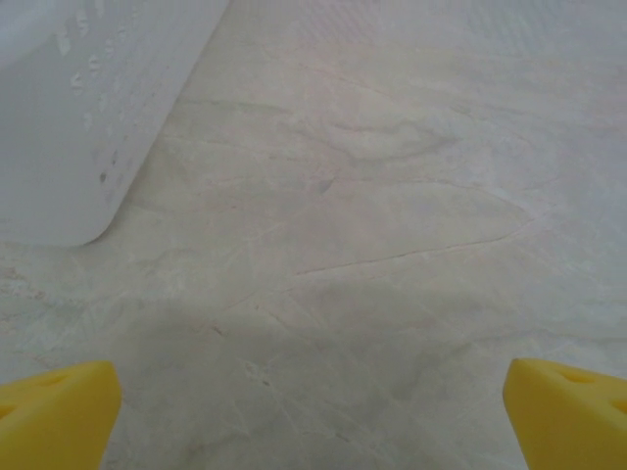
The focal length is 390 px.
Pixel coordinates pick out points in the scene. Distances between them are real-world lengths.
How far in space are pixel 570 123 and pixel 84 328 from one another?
278mm

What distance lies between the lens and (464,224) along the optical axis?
7.22 inches

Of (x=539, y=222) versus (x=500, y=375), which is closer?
(x=500, y=375)

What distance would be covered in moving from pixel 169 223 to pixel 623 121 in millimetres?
269

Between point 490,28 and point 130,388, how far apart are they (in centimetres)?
33.4

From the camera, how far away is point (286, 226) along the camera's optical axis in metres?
0.180

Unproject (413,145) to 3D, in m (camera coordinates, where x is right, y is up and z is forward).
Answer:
(0.059, 0.051, 0.215)

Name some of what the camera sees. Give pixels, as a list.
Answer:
- white mesh basket (78, 117)

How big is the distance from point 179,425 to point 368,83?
8.56 inches

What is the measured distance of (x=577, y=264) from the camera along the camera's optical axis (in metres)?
0.171

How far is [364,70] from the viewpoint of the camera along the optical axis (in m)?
0.256

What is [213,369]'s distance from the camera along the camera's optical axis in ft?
0.464

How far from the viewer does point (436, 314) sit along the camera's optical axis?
156 mm

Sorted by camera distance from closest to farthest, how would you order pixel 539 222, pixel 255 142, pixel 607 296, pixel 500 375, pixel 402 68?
pixel 500 375, pixel 607 296, pixel 539 222, pixel 255 142, pixel 402 68

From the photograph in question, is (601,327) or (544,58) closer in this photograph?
(601,327)

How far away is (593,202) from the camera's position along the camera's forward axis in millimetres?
194

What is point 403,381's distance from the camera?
141 millimetres

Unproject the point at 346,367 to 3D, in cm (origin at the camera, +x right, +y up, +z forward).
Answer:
(1.4, -4.9, 14.3)
